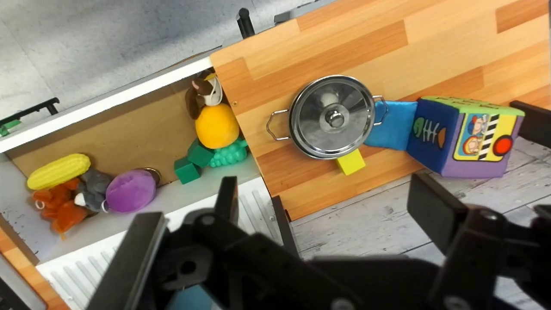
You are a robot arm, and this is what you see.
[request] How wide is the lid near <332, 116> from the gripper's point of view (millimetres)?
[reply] 102 mm
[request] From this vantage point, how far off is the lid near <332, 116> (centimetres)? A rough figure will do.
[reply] 37 cm
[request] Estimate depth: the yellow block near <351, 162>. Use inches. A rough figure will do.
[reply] 16 in
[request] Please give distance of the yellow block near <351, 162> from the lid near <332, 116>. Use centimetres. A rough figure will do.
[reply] 7 cm
